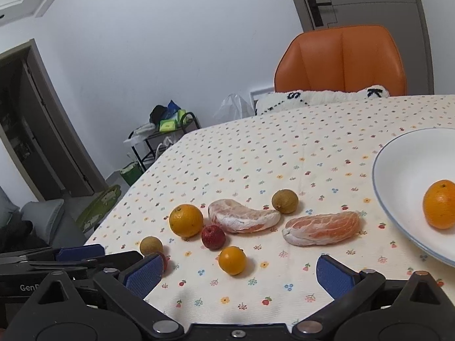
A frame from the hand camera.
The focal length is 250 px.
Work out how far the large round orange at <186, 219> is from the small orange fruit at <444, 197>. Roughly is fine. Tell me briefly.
Roughly 25 cm in a straight line.
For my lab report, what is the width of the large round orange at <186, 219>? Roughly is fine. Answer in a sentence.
I'd put it at 4 cm.
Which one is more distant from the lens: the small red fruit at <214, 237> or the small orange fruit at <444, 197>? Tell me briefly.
The small red fruit, by depth.
